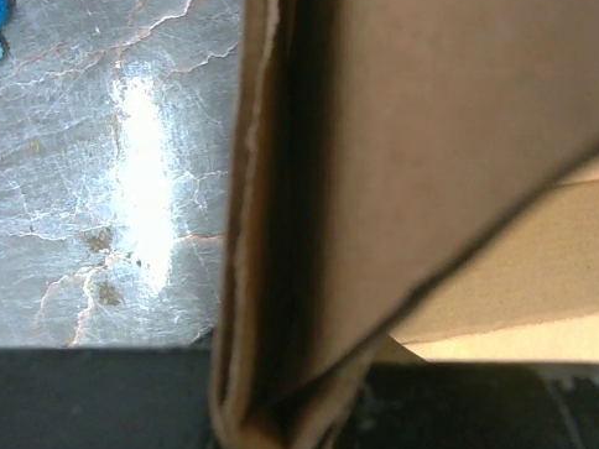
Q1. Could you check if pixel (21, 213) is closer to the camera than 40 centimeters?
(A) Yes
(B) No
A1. (A)

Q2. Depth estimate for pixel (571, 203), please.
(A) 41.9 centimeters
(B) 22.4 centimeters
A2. (B)

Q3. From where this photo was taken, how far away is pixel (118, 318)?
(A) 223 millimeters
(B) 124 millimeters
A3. (A)

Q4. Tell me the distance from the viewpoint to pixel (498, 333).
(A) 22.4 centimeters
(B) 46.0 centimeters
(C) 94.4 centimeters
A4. (A)

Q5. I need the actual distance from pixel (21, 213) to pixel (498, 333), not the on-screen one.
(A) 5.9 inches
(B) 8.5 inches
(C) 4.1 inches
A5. (B)

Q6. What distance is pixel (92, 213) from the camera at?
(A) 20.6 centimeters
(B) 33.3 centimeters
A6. (A)

